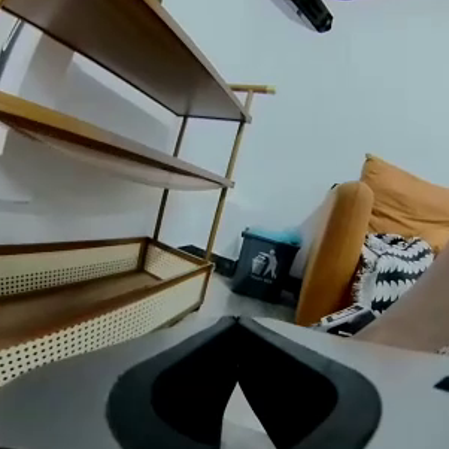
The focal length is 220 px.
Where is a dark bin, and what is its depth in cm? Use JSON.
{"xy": [264, 261], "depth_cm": 96.6}
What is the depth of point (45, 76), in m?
0.36
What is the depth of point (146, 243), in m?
0.81
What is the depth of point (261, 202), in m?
1.19
